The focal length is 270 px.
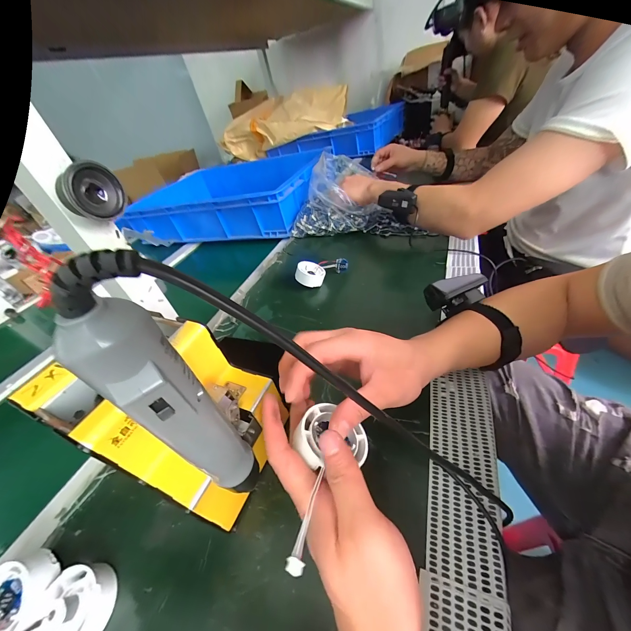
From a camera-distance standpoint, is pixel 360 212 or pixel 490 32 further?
pixel 490 32

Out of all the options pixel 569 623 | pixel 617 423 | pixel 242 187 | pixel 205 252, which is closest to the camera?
pixel 569 623

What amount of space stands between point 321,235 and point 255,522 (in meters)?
0.581

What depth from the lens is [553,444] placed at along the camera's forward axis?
0.373m

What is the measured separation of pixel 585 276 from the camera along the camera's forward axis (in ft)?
1.034

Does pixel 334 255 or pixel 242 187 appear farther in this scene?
pixel 242 187

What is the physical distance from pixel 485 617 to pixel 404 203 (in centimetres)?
51.3

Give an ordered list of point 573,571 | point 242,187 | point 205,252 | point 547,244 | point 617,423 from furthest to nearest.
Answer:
point 242,187, point 205,252, point 547,244, point 617,423, point 573,571

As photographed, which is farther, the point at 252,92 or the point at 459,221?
the point at 252,92

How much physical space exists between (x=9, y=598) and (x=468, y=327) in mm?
476

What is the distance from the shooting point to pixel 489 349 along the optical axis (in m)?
0.285

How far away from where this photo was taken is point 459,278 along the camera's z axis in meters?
0.320

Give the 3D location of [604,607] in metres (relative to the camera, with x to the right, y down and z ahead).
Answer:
(0.288, 0.291, 0.271)

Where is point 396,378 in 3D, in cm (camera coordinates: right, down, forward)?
(6.5, 5.1, 22.0)

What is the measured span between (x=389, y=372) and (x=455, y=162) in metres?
0.776

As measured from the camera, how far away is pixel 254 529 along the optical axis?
0.825 feet

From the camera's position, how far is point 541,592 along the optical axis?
0.314 m

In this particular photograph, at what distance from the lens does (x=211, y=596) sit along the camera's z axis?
219 mm

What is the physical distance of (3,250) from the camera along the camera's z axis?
83.2 centimetres

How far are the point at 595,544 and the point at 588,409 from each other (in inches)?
6.30

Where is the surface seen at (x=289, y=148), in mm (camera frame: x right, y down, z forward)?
(-126, -813, 1319)

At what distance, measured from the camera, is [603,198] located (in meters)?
0.458

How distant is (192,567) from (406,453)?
0.710 feet
